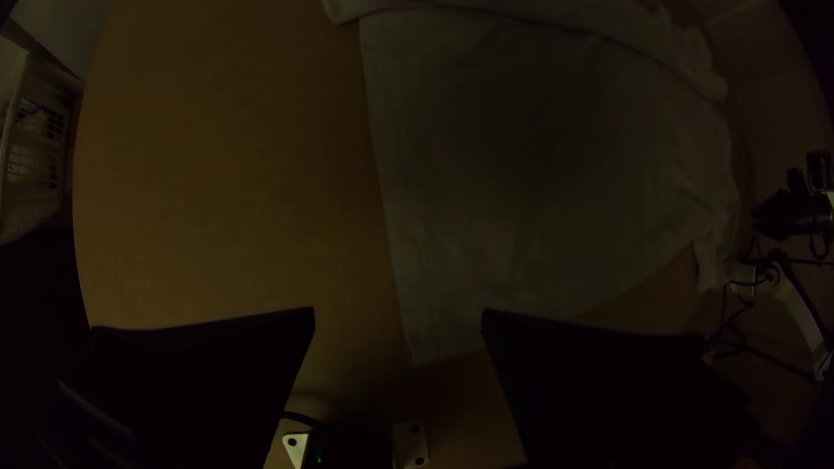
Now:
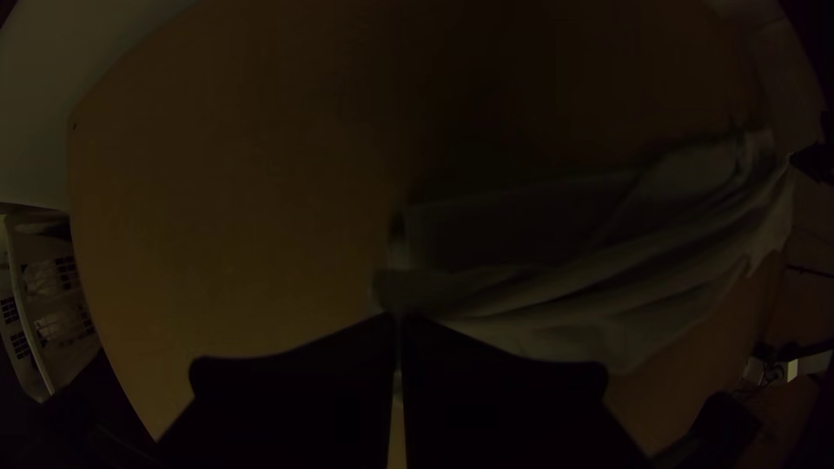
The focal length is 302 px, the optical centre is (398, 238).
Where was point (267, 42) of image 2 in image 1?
out of view
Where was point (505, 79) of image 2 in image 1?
out of view
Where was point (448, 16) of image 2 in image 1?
out of view
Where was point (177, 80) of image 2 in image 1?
out of view
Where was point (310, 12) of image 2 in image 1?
out of view
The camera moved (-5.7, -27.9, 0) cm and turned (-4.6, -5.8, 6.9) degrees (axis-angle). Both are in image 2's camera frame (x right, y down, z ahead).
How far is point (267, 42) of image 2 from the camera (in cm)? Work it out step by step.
Match in image 1: out of view, so can't triangulate
Estimated depth ≈ 15.9 cm
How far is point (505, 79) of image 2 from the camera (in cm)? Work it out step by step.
Match in image 1: out of view, so can't triangulate
Estimated depth ≈ 16.4 cm
